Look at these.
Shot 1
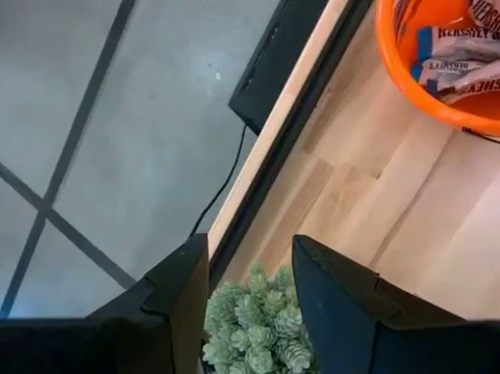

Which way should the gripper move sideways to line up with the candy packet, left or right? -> Right
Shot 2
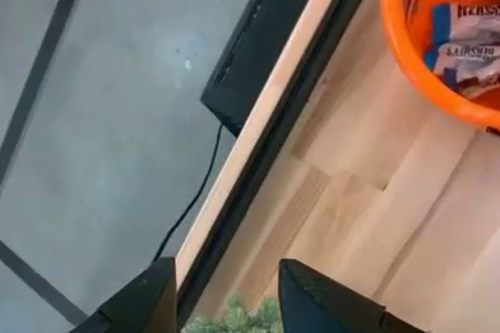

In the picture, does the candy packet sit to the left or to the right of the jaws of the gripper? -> Right
